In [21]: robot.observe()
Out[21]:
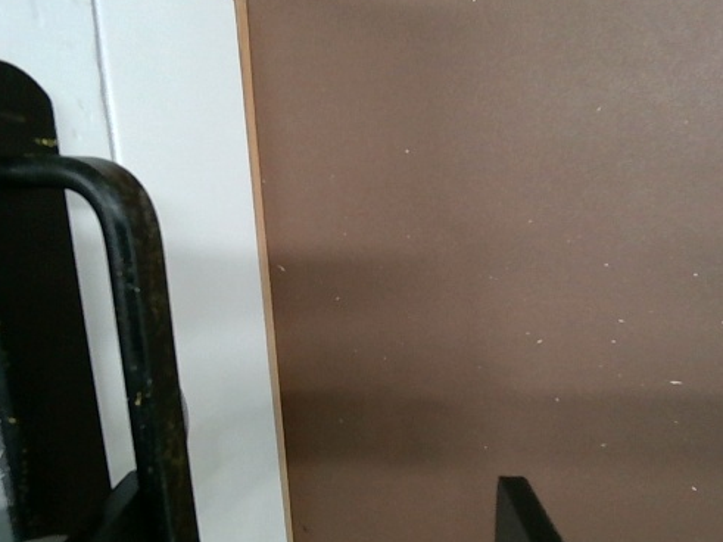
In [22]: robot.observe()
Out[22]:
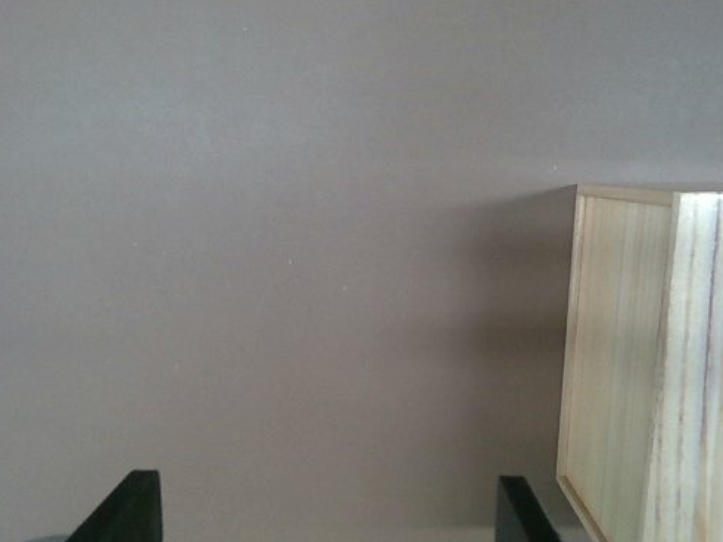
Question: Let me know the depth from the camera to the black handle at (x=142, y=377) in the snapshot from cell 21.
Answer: 12.5 cm

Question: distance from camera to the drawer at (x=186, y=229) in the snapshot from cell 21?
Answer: 21.2 cm

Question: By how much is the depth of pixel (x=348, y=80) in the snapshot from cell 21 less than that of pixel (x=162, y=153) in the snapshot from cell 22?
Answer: 34.6 cm

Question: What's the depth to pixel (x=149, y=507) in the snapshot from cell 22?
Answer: 14.3 cm

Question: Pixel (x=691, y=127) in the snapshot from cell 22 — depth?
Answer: 59.6 cm

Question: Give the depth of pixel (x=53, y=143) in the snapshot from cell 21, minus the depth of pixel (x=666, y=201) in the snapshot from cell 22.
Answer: -28.1 cm

